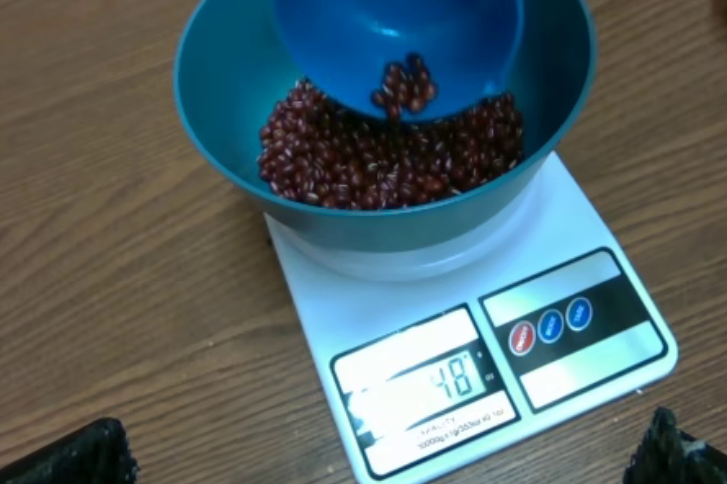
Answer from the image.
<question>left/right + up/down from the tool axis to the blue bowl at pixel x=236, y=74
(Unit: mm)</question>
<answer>Left by 74 mm, up by 42 mm.</answer>
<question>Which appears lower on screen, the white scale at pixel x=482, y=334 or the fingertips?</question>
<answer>The fingertips.</answer>
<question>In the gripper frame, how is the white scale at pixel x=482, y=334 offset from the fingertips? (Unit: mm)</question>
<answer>Right by 41 mm, down by 61 mm, forward by 129 mm.</answer>
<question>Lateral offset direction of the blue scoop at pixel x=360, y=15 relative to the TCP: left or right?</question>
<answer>Left.</answer>
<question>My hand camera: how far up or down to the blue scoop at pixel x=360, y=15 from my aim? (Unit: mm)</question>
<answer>Up by 68 mm.</answer>
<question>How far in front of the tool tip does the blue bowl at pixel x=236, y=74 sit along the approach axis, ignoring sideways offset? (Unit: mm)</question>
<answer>192 mm.</answer>
